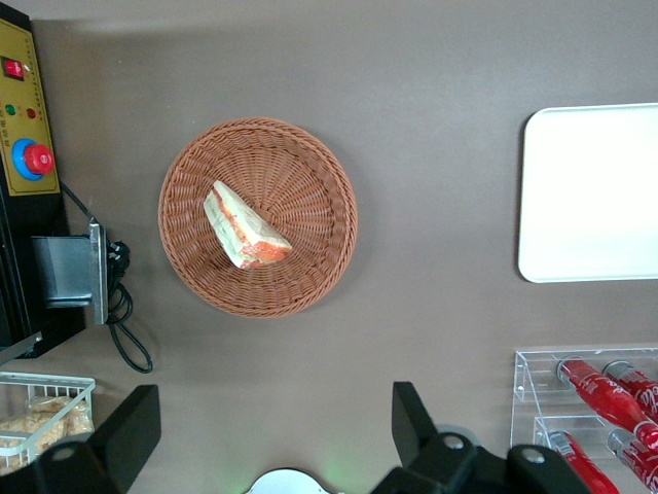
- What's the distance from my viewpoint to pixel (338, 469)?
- 717 mm, roughly.
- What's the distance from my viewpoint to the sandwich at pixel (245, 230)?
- 523 mm, roughly.
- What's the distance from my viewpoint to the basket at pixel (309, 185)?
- 611 mm, roughly.
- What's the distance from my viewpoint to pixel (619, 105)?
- 586 mm, roughly.
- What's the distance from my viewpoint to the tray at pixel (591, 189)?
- 609 mm, roughly.
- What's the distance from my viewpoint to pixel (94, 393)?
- 706 mm, roughly.
